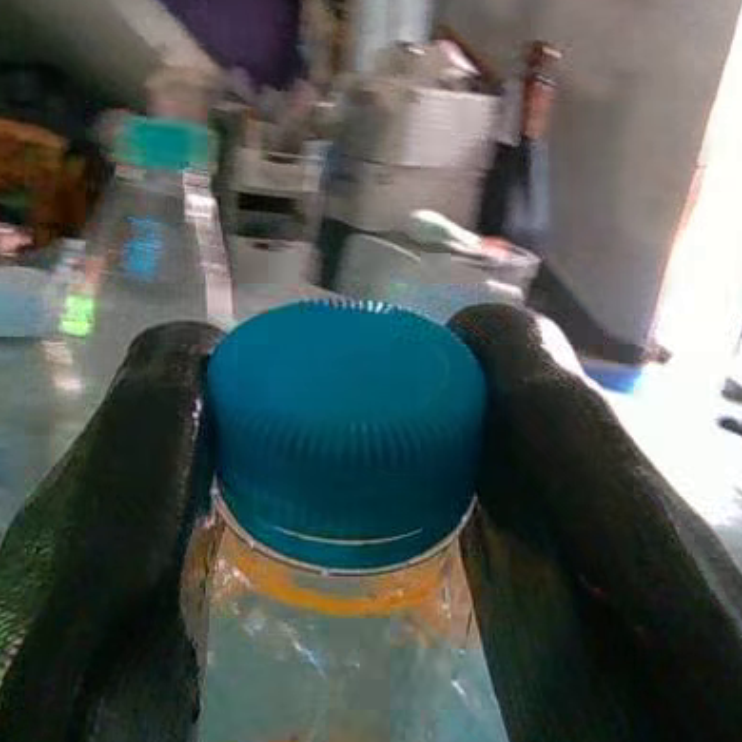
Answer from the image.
closer one? the blue cap @ (347, 404) / the bottle @ (4, 370)
A) the bottle
B) the blue cap
B
Is the blue cap @ (347, 404)'s width under 40 millimeters?
A) No
B) Yes
B
